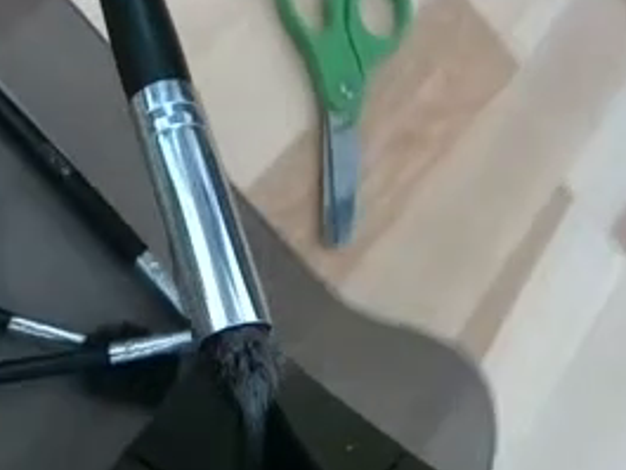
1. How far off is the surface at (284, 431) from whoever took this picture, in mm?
81 millimeters from the camera.
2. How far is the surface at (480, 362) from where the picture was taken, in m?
0.292 meters, roughly.
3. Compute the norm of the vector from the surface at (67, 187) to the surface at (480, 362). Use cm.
Somewhere around 16.3 centimeters.
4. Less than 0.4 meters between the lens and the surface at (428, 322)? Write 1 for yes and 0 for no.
1
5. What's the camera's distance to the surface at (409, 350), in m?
Looks like 0.277 meters.
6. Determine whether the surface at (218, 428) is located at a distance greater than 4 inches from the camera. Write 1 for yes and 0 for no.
0
